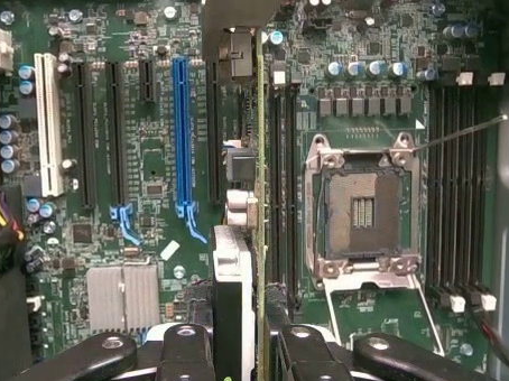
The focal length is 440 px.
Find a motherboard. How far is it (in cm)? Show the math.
Pixel: (111, 133)
Edges: (4, 170), (494, 159)
Apparent size = √((494 - 4)² + (170 - 159)²) = 490 px
True size ≈ 31.8 cm
Depth = focal length · true size / apparent size = 440 · 31.8 / 490 = 28.6 cm
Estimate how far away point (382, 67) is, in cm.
28.2
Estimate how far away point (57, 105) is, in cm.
27.4
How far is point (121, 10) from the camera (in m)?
0.274
